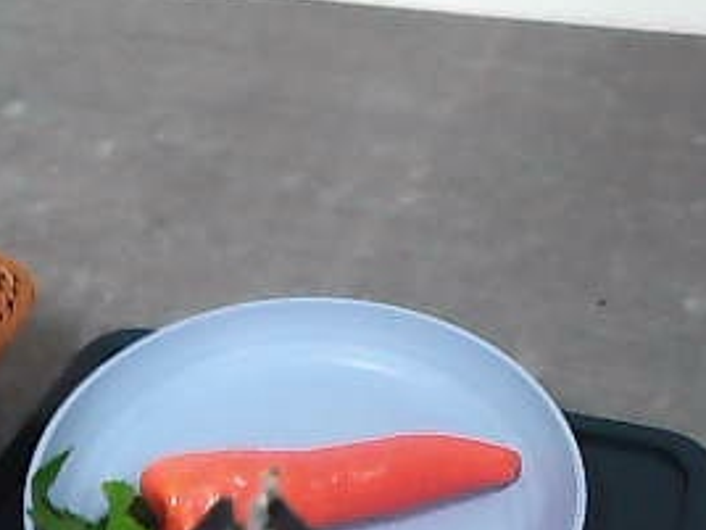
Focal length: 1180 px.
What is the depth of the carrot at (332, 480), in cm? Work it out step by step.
Actual span: about 13.7 cm
Endpoints: (147, 504), (518, 456)
Apparent span = sqrt((518 - 147)^2 + (504 - 456)^2) = 374 px
Depth = focal length * actual span / apparent span = 1180 * 13.7 / 374 = 43.2 cm
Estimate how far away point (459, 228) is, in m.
0.59
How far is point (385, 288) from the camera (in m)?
0.55
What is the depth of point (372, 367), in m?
0.48
